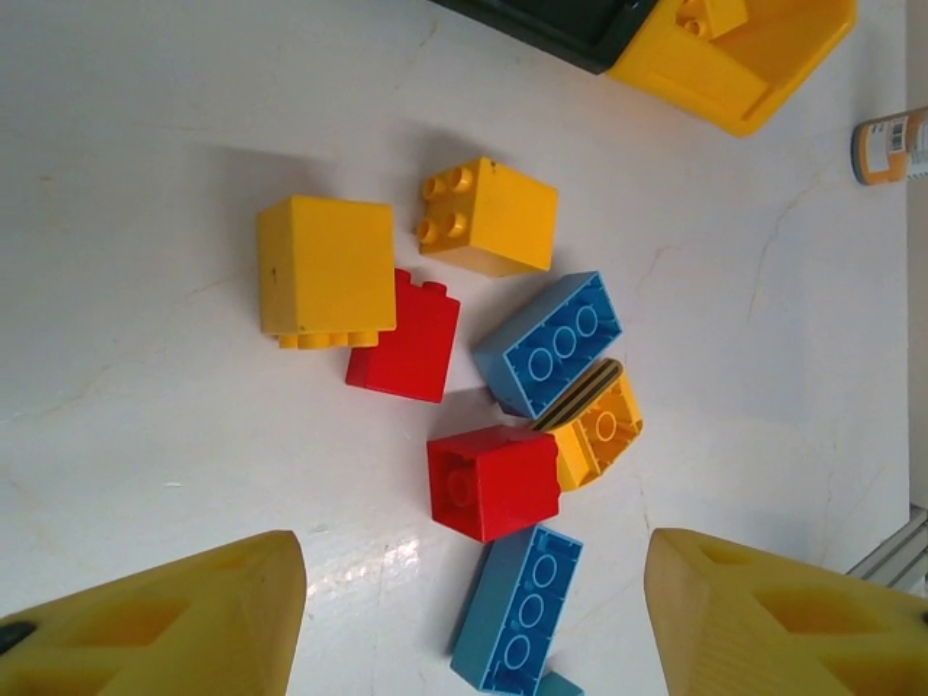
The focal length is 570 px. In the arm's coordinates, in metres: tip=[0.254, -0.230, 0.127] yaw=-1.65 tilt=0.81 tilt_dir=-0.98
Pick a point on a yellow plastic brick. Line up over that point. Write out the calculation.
Yellow plastic brick: at (487, 224)
Spot straight below the gripper: (253, 464)
Gap right in the image ≈ 0.069 m
Gap up in the image ≈ 0.079 m
Image right, in the arm's axes = (cos(yaw), sin(yaw)) = (cos(-1.65), sin(-1.65)) = (-0.079, -0.997)
Image up, in the arm's axes = (-sin(yaw), cos(yaw)) = (0.997, -0.079)
Move = gap right · image right + gap up · image up = 0.069 · (-0.079, -0.997) + 0.079 · (0.997, -0.079) = (0.073, -0.075) m
Target = tip + move = (0.254, -0.230) + (0.073, -0.075) = (0.327, -0.305) m
Distance to move = √(0.073² + (-0.075)²) = 0.105 m
Lined up to begin with (within 0.02 m)? 0.105 ≥ 0.02, so no
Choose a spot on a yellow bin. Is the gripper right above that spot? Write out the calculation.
Yellow bin: at (727, 58)
Spot straight below the gripper: (253, 464)
Gap right in the image ≈ 0.201 m
Gap up in the image ≈ 0.170 m
Image right, in the arm's axes = (cos(yaw), sin(yaw)) = (cos(-1.65), sin(-1.65)) = (-0.079, -0.997)
Image up, in the arm's axes = (-sin(yaw), cos(yaw)) = (0.997, -0.079)
Move = gap right · image right + gap up · image up = 0.201 · (-0.079, -0.997) + 0.170 · (0.997, -0.079) = (0.154, -0.214) m
Target = tip + move = (0.254, -0.230) + (0.154, -0.214) = (0.408, -0.444) m
Distance to move = √(0.154² + (-0.214)²) = 0.264 m
Lined up (within 0.02 m)? 0.264 ≥ 0.02, so no
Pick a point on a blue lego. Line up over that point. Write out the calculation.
Blue lego: at (553, 340)
Spot straight below the gripper: (253, 464)
Gap right in the image ≈ 0.110 m
Gap up in the image ≈ 0.039 m
Image right, in the arm's axes = (cos(yaw), sin(yaw)) = (cos(-1.65), sin(-1.65)) = (-0.079, -0.997)
Image up, in the arm's axes = (-sin(yaw), cos(yaw)) = (0.997, -0.079)
Move = gap right · image right + gap up · image up = 0.110 · (-0.079, -0.997) + 0.039 · (0.997, -0.079) = (0.030, -0.113) m
Target = tip + move = (0.254, -0.230) + (0.030, -0.113) = (0.284, -0.343) m
Distance to move = √(0.030² + (-0.113)²) = 0.117 m
Lined up to begin with (within 0.02 m)? 0.117 ≥ 0.02, so no
